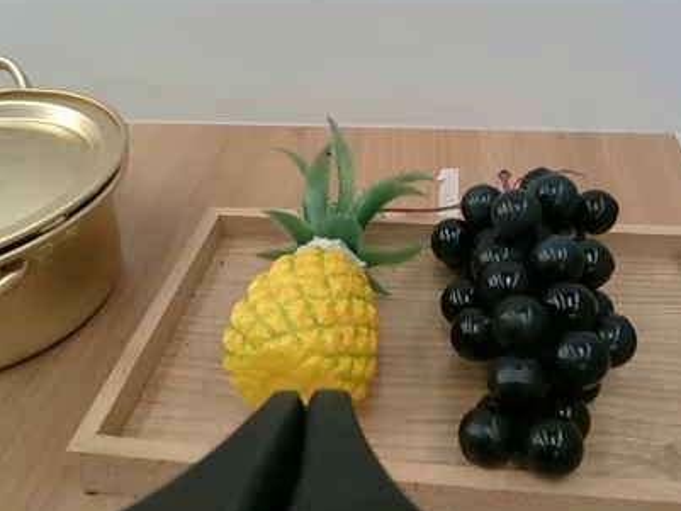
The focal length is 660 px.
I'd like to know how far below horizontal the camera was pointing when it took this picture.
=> 37 deg.
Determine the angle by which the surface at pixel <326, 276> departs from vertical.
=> 74 deg.
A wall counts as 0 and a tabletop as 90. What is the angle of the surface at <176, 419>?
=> 90 deg.
